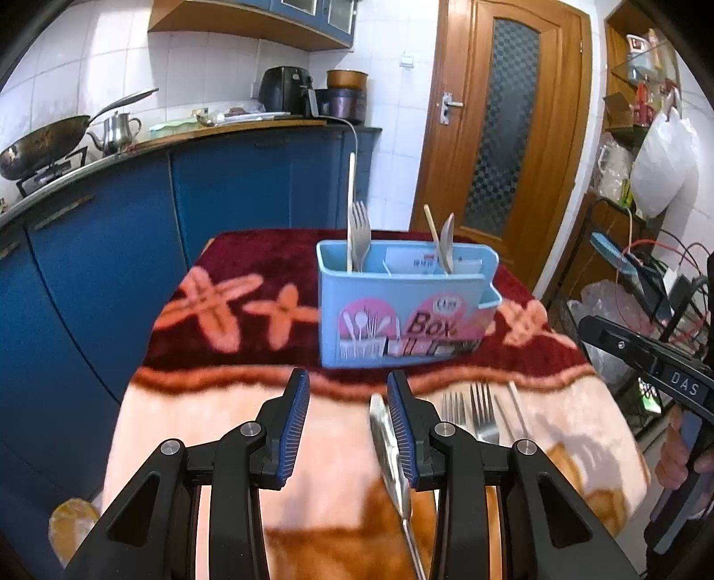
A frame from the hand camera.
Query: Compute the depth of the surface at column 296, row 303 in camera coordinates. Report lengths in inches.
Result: Approximately 13.3 inches.
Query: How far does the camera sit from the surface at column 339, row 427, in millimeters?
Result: I'd say 215 millimeters.
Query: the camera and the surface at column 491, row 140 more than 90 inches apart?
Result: no
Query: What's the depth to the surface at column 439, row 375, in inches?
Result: I'd say 10.5 inches.
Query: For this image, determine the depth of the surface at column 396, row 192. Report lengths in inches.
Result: The surface at column 396, row 192 sits about 60.3 inches away.
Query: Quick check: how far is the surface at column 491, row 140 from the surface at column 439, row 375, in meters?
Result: Best guess: 1.369 meters.
